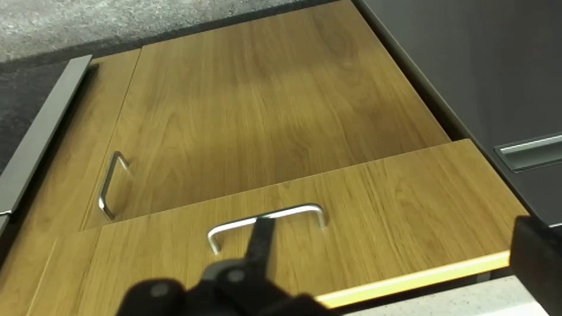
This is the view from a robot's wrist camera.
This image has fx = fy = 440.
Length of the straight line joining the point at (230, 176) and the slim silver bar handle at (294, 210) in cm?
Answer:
about 17.2 cm
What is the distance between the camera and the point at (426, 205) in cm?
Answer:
about 37.6 cm
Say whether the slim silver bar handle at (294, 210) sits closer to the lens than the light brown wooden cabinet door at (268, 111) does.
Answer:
yes
